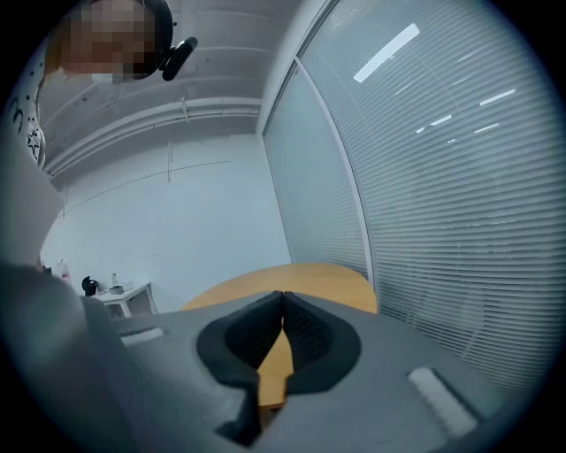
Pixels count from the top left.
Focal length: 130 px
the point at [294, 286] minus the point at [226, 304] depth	0.592 m.
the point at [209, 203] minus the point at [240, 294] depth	0.921 m.
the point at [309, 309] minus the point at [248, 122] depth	-1.889 m.
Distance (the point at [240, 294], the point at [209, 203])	1.375 m.
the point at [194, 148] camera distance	1.627 m.
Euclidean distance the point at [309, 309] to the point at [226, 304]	0.058 m.
